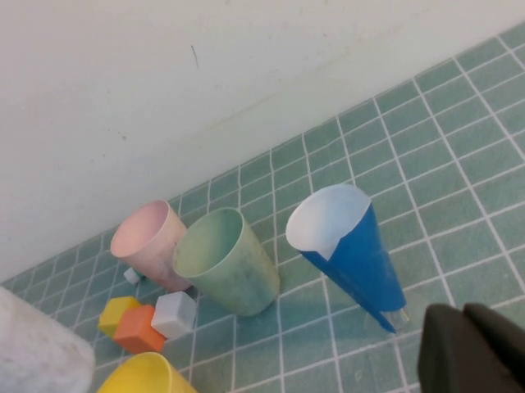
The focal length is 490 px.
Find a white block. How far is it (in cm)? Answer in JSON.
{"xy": [174, 313], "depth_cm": 49.9}
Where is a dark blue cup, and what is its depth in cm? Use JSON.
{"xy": [353, 246], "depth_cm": 31.2}
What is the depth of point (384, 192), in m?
0.503
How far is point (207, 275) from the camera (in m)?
0.422
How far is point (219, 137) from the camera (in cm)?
66.7
